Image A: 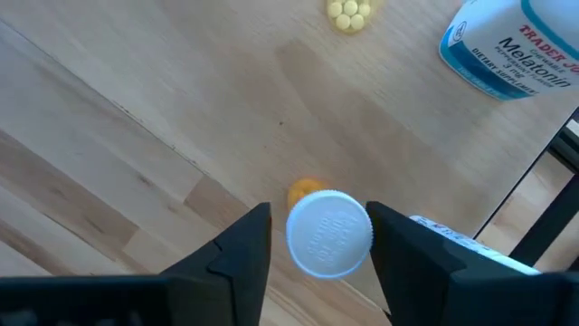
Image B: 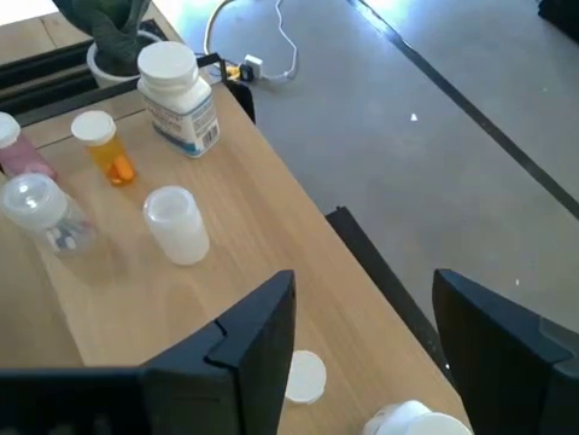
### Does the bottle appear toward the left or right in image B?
left

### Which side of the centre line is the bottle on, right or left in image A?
right

